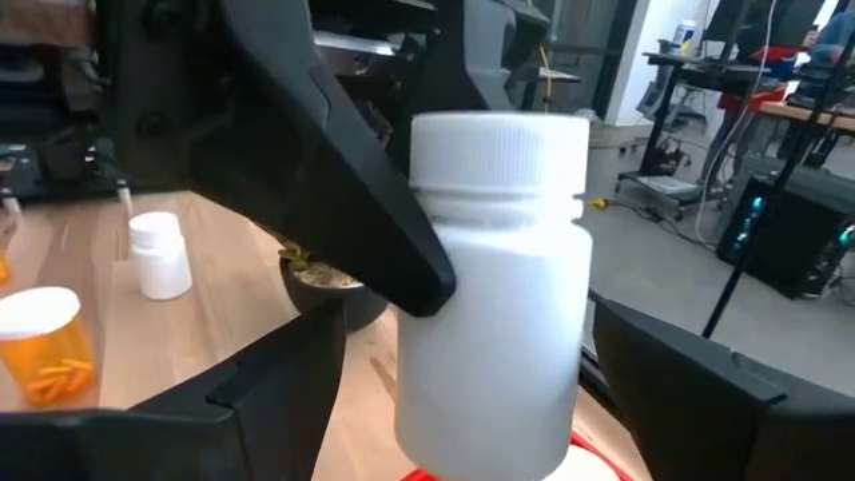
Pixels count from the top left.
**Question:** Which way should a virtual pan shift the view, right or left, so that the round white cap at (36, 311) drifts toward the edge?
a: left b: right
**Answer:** b

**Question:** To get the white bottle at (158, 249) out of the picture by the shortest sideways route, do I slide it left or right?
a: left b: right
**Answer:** a

